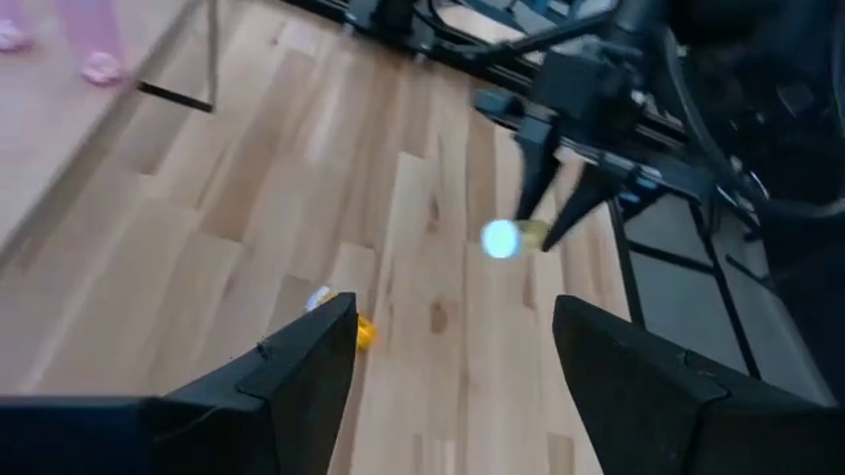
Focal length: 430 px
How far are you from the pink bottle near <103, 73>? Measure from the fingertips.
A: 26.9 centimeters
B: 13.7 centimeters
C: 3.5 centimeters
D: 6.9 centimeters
A
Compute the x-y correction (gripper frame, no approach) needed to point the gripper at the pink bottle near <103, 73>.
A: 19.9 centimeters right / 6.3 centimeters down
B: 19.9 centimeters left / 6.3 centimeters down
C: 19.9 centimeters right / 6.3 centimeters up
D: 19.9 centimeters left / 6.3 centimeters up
D
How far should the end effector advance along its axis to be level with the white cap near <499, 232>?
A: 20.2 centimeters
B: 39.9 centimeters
A
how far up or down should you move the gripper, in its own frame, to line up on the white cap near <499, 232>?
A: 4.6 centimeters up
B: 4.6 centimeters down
B
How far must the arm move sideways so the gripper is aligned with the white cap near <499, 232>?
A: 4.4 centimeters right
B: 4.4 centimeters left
A
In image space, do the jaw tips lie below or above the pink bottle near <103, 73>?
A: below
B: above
A
